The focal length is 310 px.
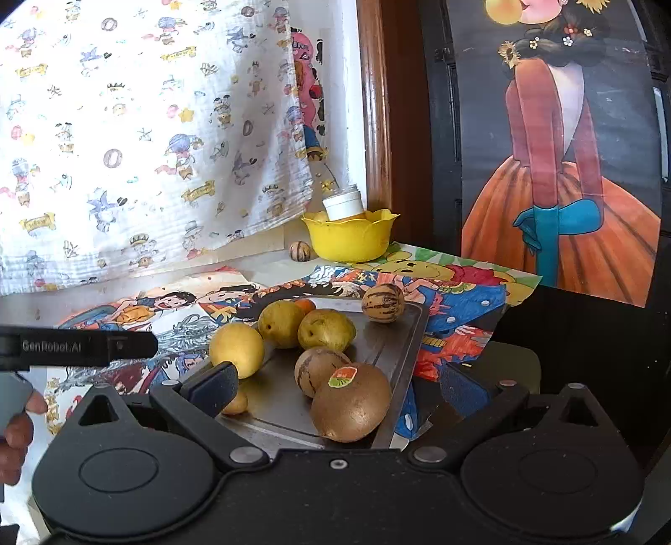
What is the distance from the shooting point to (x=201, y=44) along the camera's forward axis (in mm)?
424

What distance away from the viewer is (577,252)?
64.5 centimetres

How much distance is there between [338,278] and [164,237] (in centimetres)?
32.2

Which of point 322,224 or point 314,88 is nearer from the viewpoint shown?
point 322,224

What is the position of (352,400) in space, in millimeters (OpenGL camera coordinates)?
(9, -71, -192)

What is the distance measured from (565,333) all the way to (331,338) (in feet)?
2.54

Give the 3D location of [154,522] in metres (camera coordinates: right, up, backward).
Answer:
(-0.029, -0.037, -0.032)

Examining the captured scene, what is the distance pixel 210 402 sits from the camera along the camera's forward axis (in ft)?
0.33

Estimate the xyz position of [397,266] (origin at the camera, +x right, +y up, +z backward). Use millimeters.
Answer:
(123, 48, -651)

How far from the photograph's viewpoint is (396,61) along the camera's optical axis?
2.184 ft

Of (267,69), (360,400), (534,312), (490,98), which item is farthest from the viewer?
(534,312)

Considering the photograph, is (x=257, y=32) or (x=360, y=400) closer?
(x=360, y=400)

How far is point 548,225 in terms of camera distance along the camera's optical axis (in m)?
0.68

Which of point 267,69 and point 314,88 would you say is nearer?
point 267,69

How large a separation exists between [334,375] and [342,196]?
0.49 meters

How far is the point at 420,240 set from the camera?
2.952ft

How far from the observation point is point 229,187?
578mm

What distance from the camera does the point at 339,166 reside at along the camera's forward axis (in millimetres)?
795

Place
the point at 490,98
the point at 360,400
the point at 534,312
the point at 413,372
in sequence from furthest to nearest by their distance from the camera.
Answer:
the point at 534,312, the point at 490,98, the point at 413,372, the point at 360,400

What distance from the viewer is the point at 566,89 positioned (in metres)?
0.52

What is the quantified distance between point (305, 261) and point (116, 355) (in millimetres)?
585

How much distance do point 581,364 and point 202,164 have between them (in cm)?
106.4

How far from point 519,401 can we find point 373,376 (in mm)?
139
